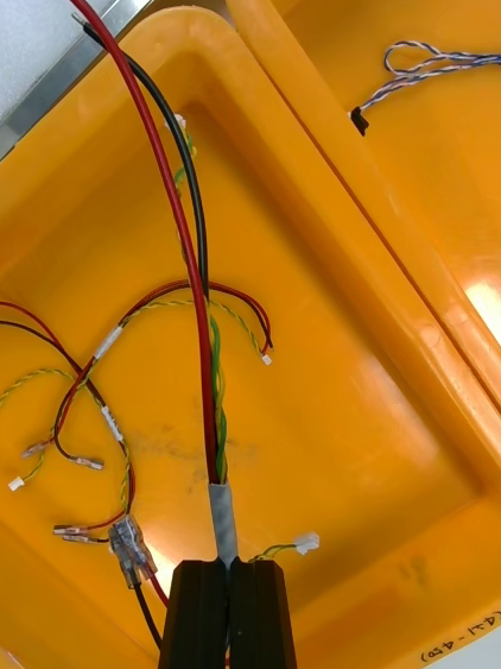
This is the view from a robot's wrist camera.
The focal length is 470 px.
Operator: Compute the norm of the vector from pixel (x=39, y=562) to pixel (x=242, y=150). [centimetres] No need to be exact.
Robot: That's roughly 29 centimetres.
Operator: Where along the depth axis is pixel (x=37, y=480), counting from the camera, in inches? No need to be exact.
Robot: About 11 inches from the camera.
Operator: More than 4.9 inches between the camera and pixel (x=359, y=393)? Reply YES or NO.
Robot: YES
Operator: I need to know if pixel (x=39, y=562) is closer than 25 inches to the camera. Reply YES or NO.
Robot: YES
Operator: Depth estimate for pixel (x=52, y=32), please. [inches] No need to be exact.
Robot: Around 9 inches.
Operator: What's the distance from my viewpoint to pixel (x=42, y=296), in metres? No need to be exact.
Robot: It's about 0.26 metres away.
